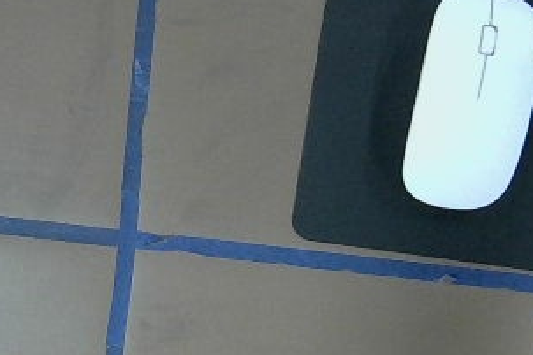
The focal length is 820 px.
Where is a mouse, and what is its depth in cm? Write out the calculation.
Location: (477, 81)
Opposite edges: (417, 88), (532, 112)
Span in the image = sqrt((532 - 417)**2 + (112 - 88)**2) = 117 px
True span ~ 6.0 cm
Distance = focal length * true span / span in the image = 820 * 6.0 / 117 = 42.1 cm
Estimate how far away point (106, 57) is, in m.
0.443
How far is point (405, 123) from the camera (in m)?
0.440
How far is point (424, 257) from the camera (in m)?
0.450
